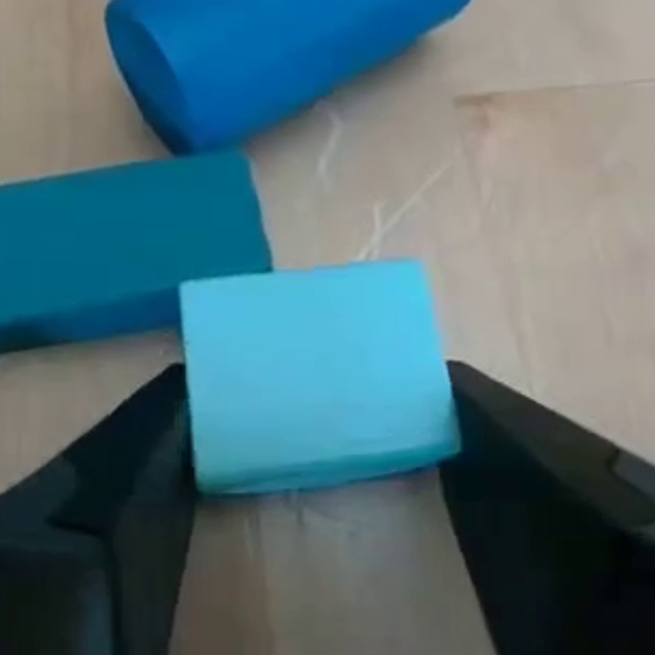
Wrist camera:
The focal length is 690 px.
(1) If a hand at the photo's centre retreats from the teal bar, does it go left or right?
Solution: Right
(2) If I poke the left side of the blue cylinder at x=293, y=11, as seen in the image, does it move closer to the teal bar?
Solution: No
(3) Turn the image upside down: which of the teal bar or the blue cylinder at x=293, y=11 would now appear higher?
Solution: The teal bar
